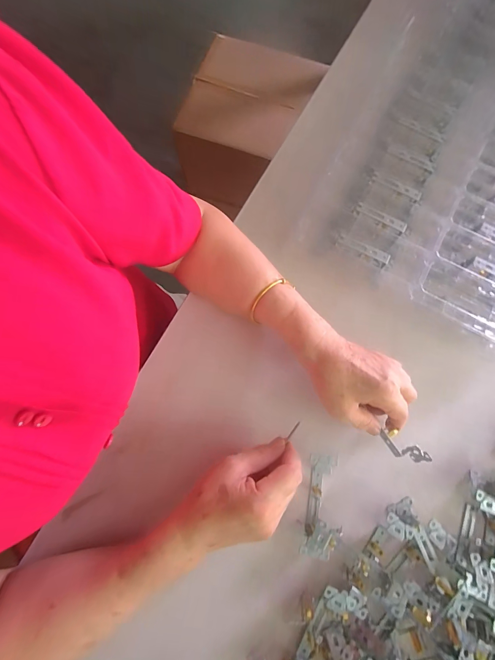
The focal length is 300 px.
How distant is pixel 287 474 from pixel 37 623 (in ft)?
0.84

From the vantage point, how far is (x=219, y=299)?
377 millimetres

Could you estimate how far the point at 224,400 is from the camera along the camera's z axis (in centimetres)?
39.0

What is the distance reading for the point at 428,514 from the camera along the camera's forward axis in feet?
1.17

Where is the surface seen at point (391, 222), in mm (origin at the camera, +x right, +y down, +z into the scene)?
(185, -139, 390)

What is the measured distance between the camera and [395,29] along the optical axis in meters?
0.49

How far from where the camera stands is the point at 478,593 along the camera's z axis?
12.74 inches

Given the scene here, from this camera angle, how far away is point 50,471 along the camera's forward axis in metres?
0.24

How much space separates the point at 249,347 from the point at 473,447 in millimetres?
309

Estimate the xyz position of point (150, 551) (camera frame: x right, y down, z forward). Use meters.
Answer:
(-0.092, 0.209, 0.285)

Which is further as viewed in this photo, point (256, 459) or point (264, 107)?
point (264, 107)

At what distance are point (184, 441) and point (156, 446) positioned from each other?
33mm

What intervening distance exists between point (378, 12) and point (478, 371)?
63.6 centimetres

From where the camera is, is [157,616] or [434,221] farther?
[434,221]

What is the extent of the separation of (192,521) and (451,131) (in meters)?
0.60

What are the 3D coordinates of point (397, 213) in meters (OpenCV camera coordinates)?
(0.206, -0.159, 0.414)

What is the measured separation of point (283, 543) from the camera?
0.36 m

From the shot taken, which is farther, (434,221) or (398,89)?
(398,89)

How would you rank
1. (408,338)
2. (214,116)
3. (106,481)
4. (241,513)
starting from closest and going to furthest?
(241,513)
(106,481)
(408,338)
(214,116)

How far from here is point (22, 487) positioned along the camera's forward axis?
0.23 m

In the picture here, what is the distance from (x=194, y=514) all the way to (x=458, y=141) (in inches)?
22.98

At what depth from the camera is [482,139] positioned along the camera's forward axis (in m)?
0.40

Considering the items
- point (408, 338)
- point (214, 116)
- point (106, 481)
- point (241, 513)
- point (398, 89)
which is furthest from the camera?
point (214, 116)
